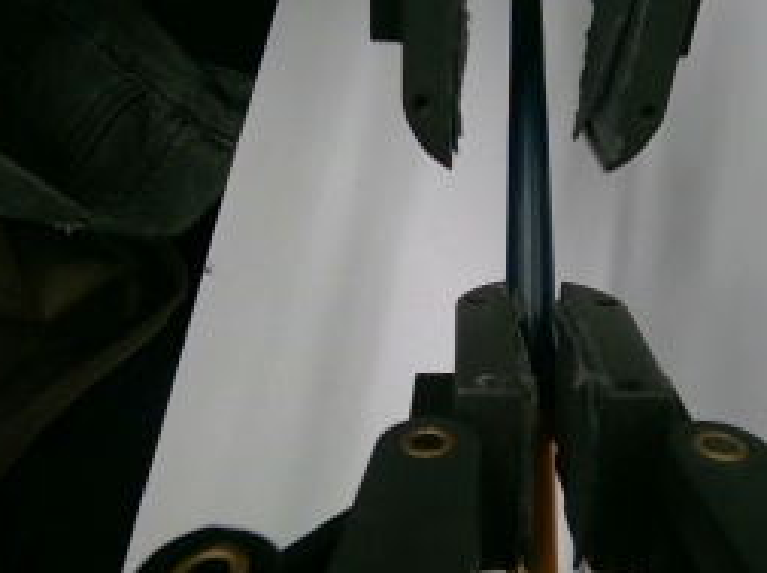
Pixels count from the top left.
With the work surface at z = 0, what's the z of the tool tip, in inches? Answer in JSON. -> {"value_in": 4.2}
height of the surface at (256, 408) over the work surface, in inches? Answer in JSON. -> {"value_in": 0.0}
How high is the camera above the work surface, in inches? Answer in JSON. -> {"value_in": 8.5}
